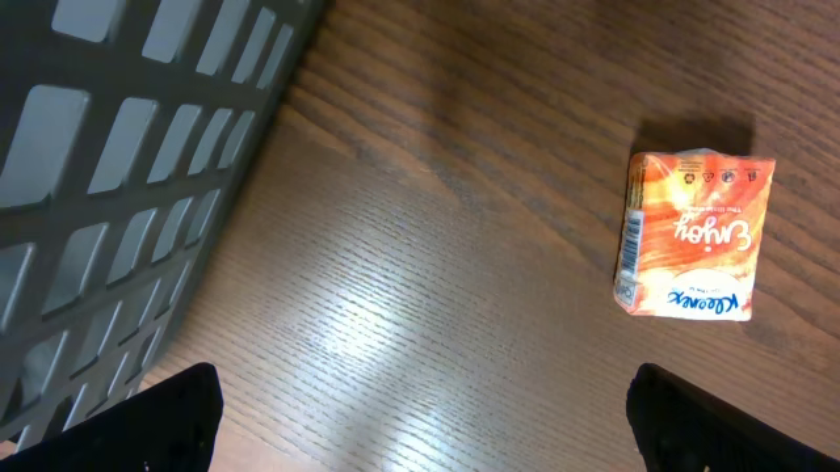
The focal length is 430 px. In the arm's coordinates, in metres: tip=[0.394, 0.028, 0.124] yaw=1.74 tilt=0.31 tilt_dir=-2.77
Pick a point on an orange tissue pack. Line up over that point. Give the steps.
Orange tissue pack: at (698, 190)
Going straight down, the gripper lands at: (437, 262)
Error right in the picture ~ 0.115 m
Error up in the picture ~ 0.040 m
Picture right, in the arm's axes = (cos(yaw), sin(yaw)) = (cos(1.74), sin(1.74)) = (-0.168, 0.986)
Picture up, in the arm's axes = (-sin(yaw), cos(yaw)) = (-0.986, -0.168)
Move = error right * picture right + error up * picture up = 0.115 * (-0.168, 0.986) + 0.040 * (-0.986, -0.168) = (-0.059, 0.107) m
Goal = tip + move = (0.394, 0.028) + (-0.059, 0.107) = (0.335, 0.135) m
Length of the move = sqrt((-0.059)**2 + 0.107**2) = 0.122 m
Lined up to begin with (within 0.02 m)? 0.122 >= 0.02, so no
